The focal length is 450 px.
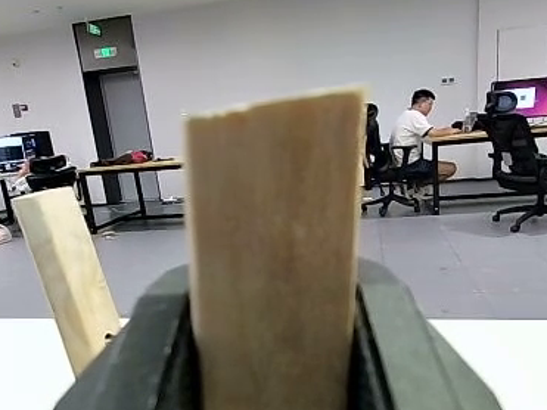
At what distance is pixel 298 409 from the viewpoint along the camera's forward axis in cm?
7.0

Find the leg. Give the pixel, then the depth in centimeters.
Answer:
(276, 316), 6.7 centimeters

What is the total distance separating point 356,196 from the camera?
64 mm

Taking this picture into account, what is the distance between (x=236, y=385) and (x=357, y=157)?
40 millimetres

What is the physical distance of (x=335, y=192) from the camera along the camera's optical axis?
64 millimetres

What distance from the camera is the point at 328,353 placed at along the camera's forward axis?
6.8 cm

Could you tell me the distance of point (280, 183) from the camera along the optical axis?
2.52 inches

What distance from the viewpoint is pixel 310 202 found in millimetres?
64

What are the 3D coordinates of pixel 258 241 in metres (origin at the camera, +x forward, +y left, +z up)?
(0.065, 0.002, -0.005)

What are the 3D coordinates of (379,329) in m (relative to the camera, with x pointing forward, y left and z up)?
(0.065, -0.016, -0.018)

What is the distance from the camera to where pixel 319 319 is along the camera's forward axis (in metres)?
0.07

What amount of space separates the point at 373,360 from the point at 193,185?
0.117ft

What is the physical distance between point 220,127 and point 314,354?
0.121 feet

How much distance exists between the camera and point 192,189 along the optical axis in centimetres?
6.5
